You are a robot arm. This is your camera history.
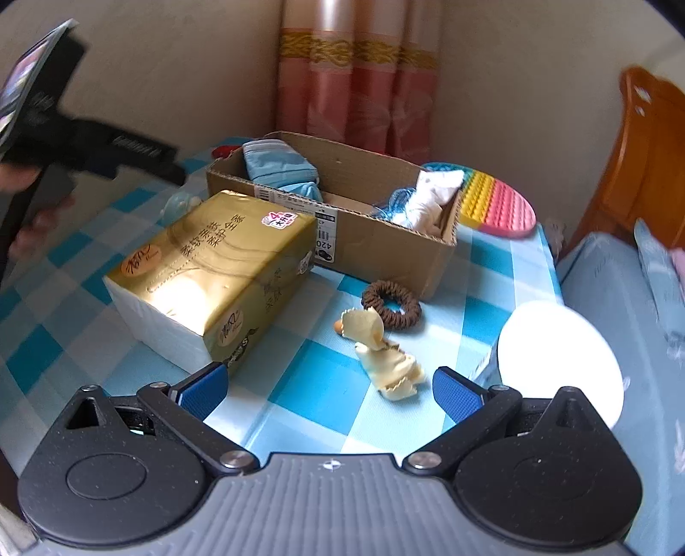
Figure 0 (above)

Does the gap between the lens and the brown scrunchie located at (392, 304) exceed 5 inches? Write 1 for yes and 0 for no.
1

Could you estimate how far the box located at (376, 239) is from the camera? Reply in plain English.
Somewhere near 9.6 inches.

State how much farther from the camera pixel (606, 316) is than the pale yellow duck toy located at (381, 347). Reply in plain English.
Just about 14.7 inches.

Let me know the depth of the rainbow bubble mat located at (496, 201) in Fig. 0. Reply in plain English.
I'd estimate 16.7 inches.

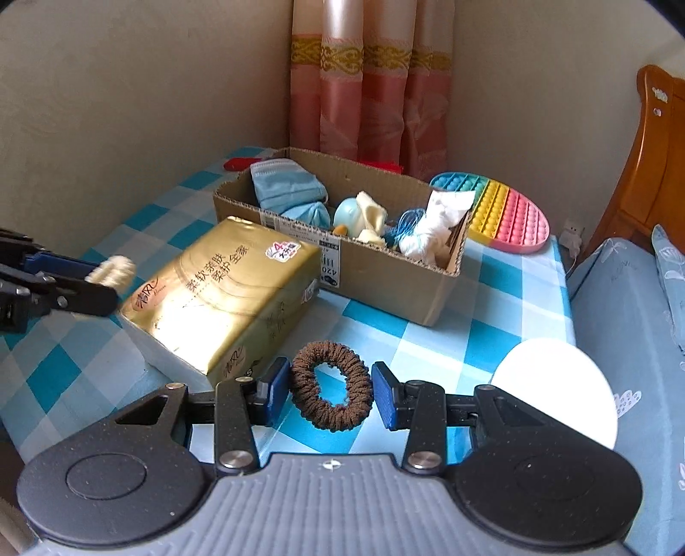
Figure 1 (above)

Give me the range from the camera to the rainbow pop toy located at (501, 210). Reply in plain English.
It's roughly 16.3 inches from the lens.

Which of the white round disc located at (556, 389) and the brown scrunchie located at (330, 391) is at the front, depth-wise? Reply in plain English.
The white round disc, it seems.

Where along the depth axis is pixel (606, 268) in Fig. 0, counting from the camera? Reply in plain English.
Pixel (606, 268) in Fig. 0 sits about 24.4 inches away.

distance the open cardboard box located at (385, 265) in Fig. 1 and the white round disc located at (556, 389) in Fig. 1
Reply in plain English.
About 6.0 inches.

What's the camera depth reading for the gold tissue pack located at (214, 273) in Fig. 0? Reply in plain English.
I'd say 7.1 inches.

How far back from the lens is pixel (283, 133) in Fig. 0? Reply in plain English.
Its depth is about 13.8 inches.

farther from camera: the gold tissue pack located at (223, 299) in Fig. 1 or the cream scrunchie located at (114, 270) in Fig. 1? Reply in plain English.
The gold tissue pack is the more distant one.

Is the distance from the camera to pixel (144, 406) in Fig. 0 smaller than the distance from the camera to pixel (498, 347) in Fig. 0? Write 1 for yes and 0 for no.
1

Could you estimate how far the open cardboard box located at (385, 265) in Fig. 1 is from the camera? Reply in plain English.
It's roughly 9.5 inches from the lens.

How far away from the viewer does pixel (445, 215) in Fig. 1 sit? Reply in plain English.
About 11.3 inches.

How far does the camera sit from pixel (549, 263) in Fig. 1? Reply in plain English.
Pixel (549, 263) in Fig. 1 sits about 14.0 inches away.

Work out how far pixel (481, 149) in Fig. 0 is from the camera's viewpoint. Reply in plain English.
Its depth is about 37.0 inches.

